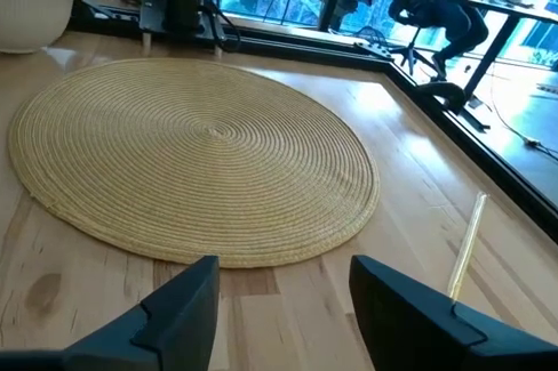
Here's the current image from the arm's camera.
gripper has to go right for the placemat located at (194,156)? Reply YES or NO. NO
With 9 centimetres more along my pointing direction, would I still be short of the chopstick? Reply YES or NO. YES
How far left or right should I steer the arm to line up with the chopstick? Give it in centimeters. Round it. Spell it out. right eighteen centimetres
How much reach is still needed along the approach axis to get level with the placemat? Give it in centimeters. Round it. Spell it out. twenty-four centimetres
